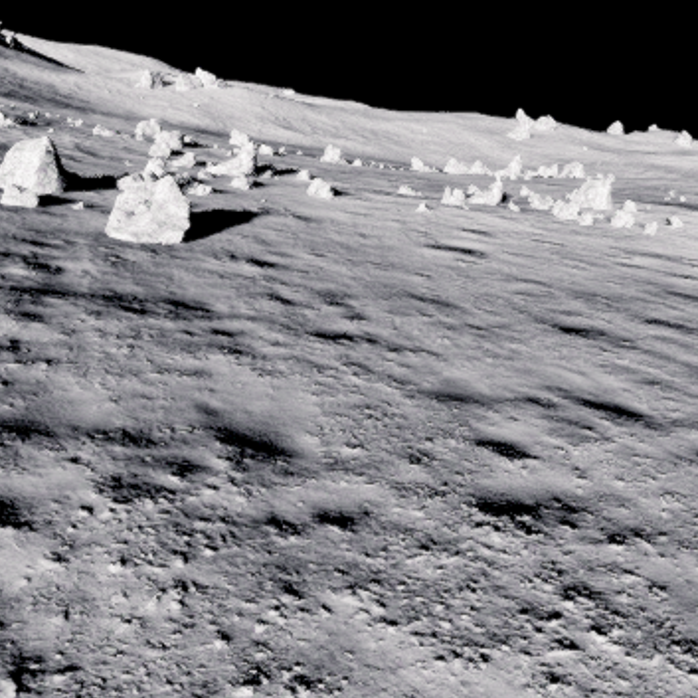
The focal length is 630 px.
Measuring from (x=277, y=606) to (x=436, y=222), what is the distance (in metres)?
16.6

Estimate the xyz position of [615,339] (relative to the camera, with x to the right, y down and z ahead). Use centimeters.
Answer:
(432, -16, 976)

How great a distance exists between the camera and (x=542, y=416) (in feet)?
22.0

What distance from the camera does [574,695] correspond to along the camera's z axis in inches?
129

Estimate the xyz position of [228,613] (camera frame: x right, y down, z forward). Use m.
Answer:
(-0.66, 1.50, 3.69)

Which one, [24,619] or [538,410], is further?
[538,410]

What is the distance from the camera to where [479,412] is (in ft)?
21.9

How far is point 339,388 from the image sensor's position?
691 centimetres

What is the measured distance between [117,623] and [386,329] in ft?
19.8

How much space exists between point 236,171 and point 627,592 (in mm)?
24621

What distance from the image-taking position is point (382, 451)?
5654 millimetres

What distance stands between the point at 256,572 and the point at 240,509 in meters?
0.70

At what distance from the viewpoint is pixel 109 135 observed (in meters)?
35.8

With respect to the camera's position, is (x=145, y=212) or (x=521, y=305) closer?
(x=521, y=305)

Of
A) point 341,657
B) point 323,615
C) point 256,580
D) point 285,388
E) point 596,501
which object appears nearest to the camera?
point 341,657

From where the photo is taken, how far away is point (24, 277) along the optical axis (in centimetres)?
955

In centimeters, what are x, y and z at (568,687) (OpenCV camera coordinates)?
(121, 184, 333)

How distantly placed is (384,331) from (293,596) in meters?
5.45

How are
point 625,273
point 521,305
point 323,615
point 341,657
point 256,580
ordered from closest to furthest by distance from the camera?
point 341,657 → point 323,615 → point 256,580 → point 521,305 → point 625,273

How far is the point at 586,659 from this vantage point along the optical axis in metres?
3.52

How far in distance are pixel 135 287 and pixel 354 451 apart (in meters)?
5.48

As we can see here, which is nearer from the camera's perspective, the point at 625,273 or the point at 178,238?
the point at 178,238

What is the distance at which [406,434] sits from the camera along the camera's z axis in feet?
19.8
